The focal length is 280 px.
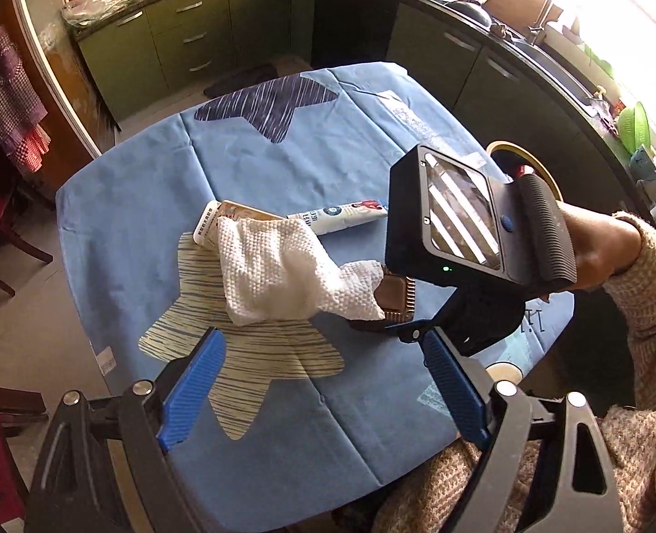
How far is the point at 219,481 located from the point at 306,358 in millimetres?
168

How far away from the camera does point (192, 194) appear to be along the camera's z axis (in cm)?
31.4

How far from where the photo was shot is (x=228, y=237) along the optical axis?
264mm

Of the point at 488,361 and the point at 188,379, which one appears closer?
the point at 188,379

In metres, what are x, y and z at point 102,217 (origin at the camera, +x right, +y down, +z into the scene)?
(-0.313, -0.066, 0.289)

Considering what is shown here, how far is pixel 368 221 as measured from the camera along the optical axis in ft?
0.994

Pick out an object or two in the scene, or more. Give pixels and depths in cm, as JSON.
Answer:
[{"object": "yellow-rimmed bin", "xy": [539, 164], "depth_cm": 48.2}]

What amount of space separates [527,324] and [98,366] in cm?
54.6

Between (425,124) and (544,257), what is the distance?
35.4cm

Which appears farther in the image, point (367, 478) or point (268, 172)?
point (268, 172)

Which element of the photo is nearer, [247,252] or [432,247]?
[432,247]

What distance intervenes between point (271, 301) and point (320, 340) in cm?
6.5

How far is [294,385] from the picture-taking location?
25.0 centimetres

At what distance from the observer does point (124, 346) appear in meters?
0.242

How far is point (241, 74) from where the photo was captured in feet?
4.815

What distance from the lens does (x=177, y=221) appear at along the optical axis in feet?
0.983

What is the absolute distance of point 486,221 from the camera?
0.138m

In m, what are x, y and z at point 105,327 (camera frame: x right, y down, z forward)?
(-0.265, 0.075, 0.247)
